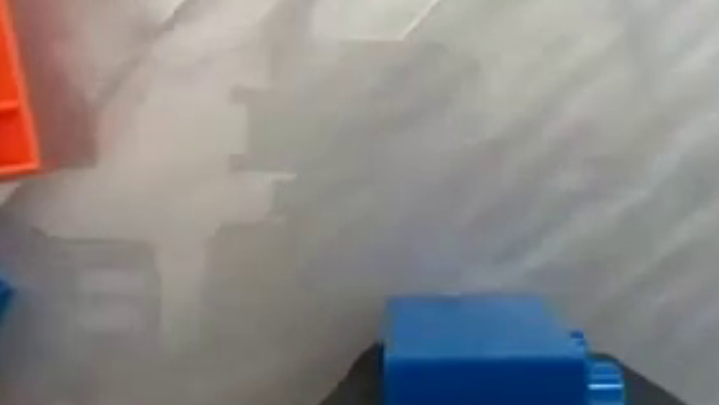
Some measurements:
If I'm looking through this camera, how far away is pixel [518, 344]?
Approximately 8.0 centimeters.
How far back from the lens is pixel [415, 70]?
Approximately 10.2 centimeters.
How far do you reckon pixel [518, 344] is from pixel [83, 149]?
Approximately 5.8 centimeters.
